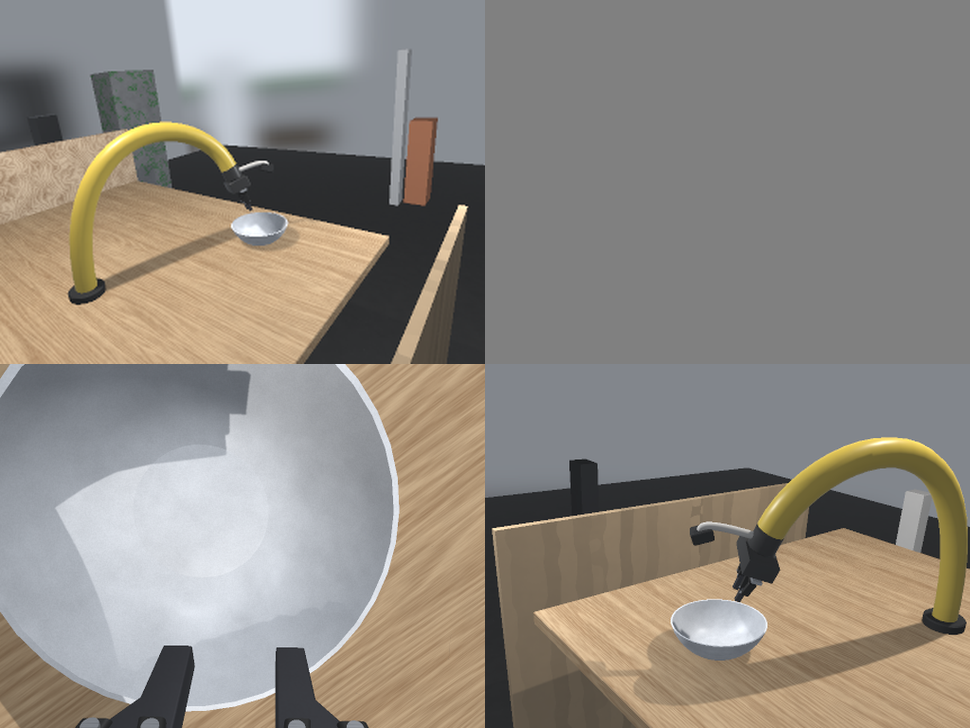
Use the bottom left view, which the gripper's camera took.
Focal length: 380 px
Which has the lower depth value, the spot at pixel (2, 498) or the spot at pixel (223, 418)? Tell me briefly.
=> I'd say the spot at pixel (2, 498).
Which has the lower depth value, the spot at pixel (139, 393) or the spot at pixel (225, 604)? Tell me briefly.
=> I'd say the spot at pixel (139, 393).
For this image, determine the depth of the spot at pixel (225, 630). Tell me briefly.
=> Roughly 8.8 inches.
what is distance of the bowl at pixel (181, 501) to the camera
Tell me briefly.
=> 8.6 inches.
Please verify whether the lens is less than 5 inches from the spot at pixel (142, 424).
=> nope
At what distance from the camera does the spot at pixel (323, 600) appear? Tell me briefly.
=> Approximately 8.3 inches.
Can you estimate how far the spot at pixel (139, 393) is from the bowl at pixel (181, 501)? Tell me briefly.
=> The distance is about 2.2 inches.
